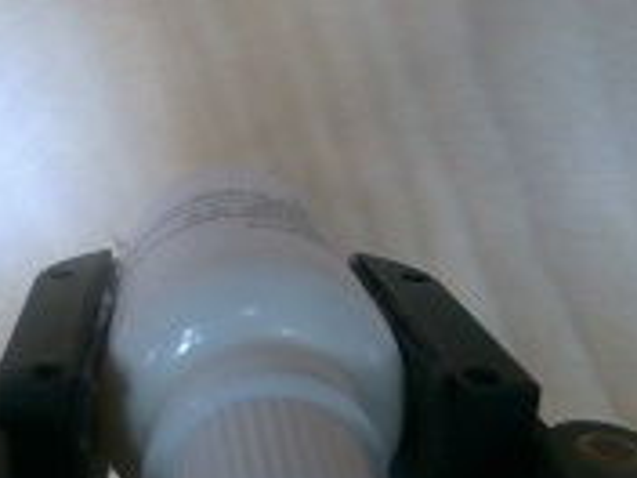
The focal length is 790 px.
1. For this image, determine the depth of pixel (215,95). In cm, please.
Roughly 15.1 centimetres
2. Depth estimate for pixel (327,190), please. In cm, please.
Roughly 16.0 centimetres
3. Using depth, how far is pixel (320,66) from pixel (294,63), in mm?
Roughly 5 millimetres
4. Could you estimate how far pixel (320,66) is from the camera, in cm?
Roughly 15.2 centimetres
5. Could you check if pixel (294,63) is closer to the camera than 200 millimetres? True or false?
True
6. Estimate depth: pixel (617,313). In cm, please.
Roughly 17.8 centimetres
